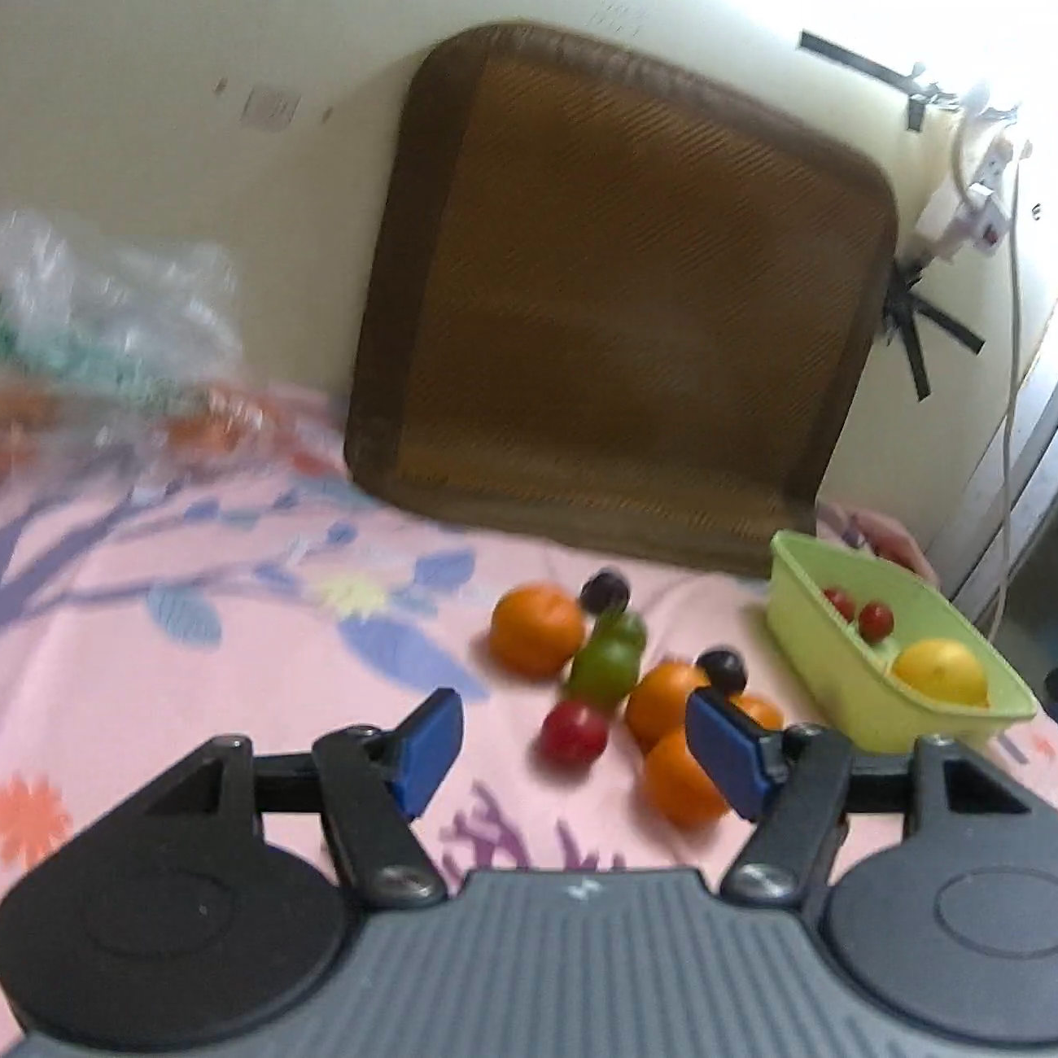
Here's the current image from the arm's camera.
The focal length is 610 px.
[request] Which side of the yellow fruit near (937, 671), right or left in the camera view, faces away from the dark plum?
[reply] Right
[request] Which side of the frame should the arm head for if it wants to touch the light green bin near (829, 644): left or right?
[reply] Right
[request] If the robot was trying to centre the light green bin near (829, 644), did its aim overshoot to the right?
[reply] No
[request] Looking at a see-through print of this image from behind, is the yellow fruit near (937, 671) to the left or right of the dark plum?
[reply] Left
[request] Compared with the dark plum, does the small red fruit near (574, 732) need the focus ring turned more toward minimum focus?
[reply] Yes
